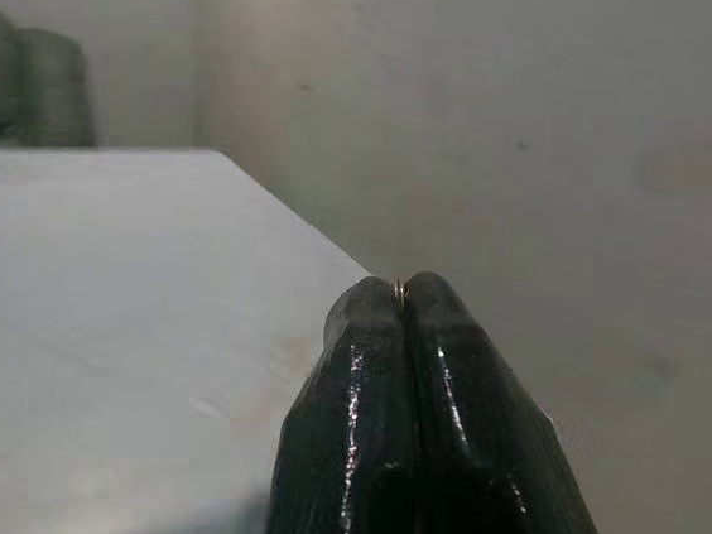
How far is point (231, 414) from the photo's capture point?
0.875 feet

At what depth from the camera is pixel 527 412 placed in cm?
6.3

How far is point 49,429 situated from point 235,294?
0.566ft

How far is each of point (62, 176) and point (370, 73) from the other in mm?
533

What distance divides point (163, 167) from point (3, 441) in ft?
2.15

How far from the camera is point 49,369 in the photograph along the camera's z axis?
29.0cm

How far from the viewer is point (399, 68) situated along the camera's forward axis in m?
0.79

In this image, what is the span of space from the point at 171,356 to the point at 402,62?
630 mm

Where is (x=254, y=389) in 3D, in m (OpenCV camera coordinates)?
(-0.058, 0.071, 0.289)

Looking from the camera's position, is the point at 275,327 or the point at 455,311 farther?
the point at 275,327

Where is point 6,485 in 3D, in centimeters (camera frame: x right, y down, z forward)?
(-15.1, 9.4, 21.4)

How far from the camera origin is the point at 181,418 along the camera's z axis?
26.0 centimetres

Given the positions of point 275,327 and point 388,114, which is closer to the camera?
point 275,327

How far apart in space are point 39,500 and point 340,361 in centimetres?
21.2

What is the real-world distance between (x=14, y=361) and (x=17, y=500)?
113 mm

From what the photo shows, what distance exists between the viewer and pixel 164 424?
0.837ft

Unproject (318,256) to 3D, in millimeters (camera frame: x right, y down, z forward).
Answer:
(-36, -9, 485)

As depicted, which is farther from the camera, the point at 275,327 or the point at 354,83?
the point at 354,83

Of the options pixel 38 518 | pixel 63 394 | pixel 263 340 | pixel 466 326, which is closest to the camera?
pixel 466 326

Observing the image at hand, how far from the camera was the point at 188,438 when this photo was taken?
0.810ft

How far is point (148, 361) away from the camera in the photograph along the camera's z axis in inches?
12.02

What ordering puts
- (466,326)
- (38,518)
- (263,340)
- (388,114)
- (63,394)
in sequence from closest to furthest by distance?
(466,326), (38,518), (63,394), (263,340), (388,114)

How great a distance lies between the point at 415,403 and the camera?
6.7 centimetres
